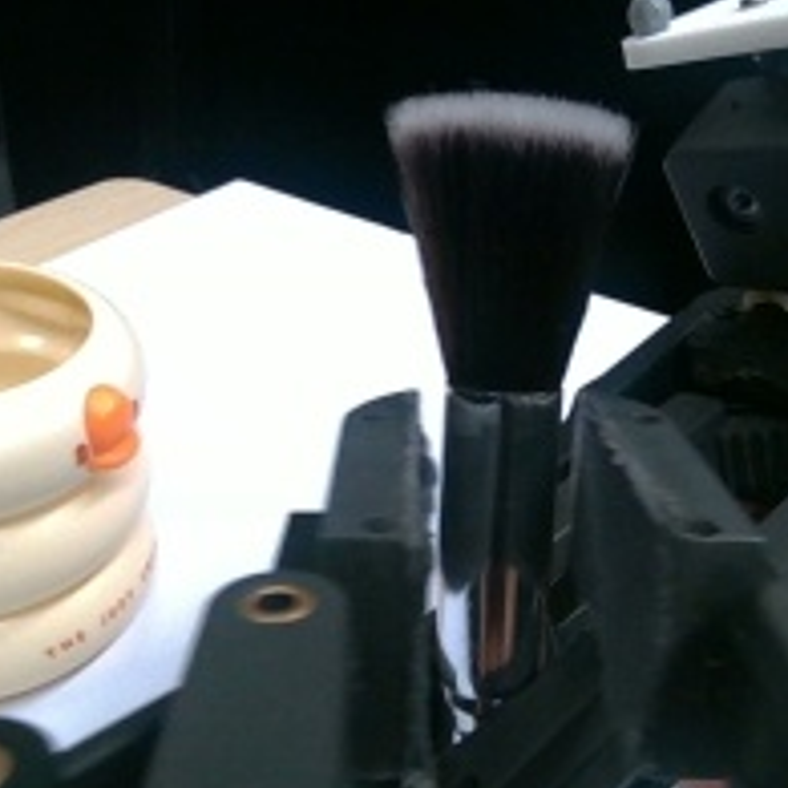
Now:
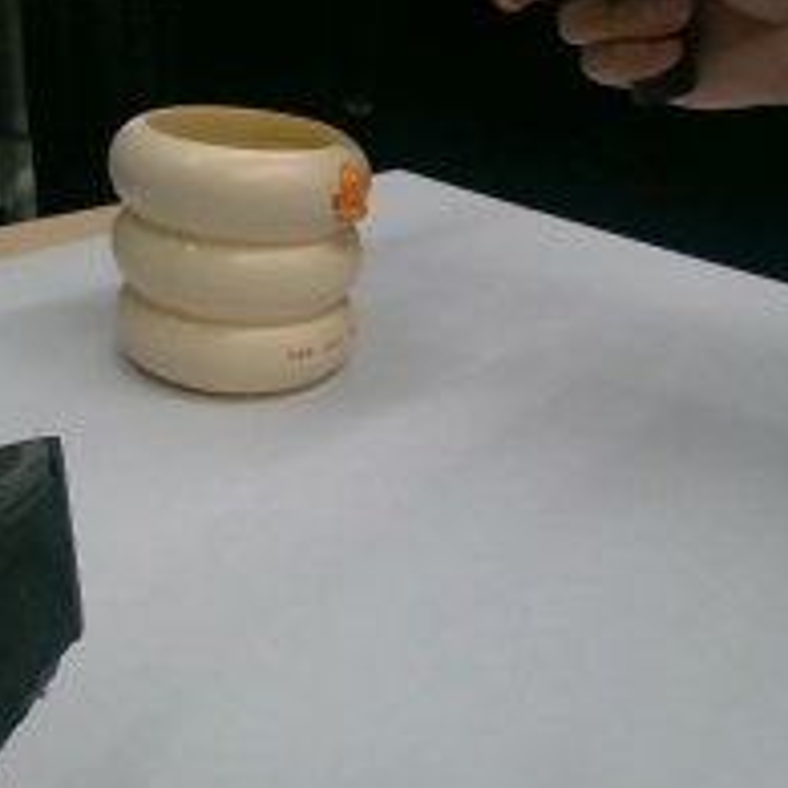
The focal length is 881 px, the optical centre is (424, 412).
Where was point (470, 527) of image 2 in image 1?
out of view
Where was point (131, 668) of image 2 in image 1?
out of view
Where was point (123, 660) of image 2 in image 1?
out of view
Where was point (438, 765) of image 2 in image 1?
out of view
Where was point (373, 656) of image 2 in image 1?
out of view
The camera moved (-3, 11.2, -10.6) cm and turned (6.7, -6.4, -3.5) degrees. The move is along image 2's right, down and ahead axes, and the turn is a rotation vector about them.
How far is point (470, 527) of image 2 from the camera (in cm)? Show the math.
Same point in image 1: out of view, so can't triangulate
Estimated depth ≈ 30.5 cm
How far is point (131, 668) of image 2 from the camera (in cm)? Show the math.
Same point in image 1: out of view, so can't triangulate
Estimated depth ≈ 23.0 cm
